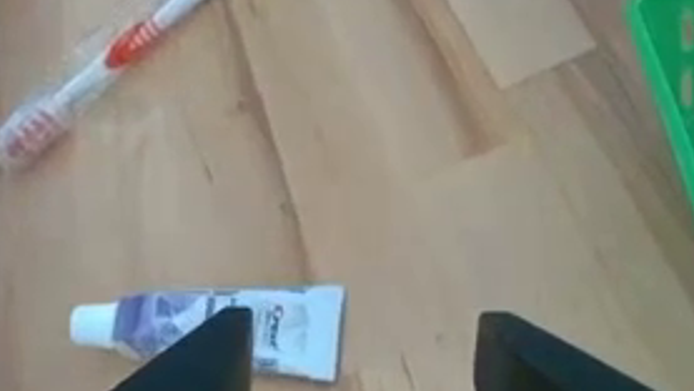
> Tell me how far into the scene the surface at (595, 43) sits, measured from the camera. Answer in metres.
0.325 metres
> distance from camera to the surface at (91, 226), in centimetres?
34.9 centimetres
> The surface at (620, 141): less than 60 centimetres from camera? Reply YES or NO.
YES
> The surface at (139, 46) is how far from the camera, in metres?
0.397 metres
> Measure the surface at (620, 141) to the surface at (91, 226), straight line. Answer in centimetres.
21.8 centimetres
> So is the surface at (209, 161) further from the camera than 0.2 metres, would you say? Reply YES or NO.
YES
